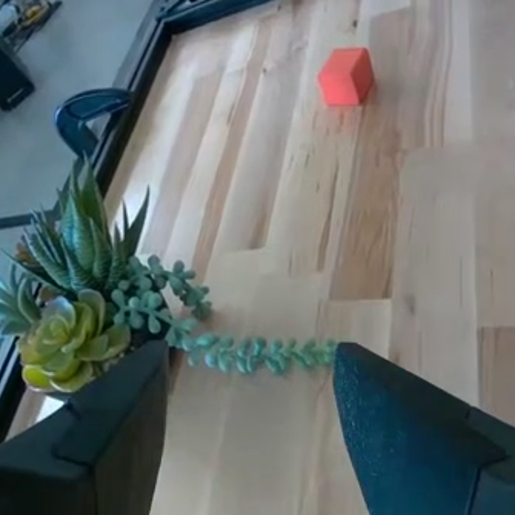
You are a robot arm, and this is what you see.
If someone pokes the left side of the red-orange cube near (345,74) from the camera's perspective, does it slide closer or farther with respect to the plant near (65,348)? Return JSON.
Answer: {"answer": "farther"}
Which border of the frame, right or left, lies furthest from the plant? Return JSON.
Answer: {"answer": "right"}
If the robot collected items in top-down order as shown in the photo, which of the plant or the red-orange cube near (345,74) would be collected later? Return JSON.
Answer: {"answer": "the plant"}
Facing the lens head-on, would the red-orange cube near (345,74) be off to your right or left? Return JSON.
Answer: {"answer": "left"}
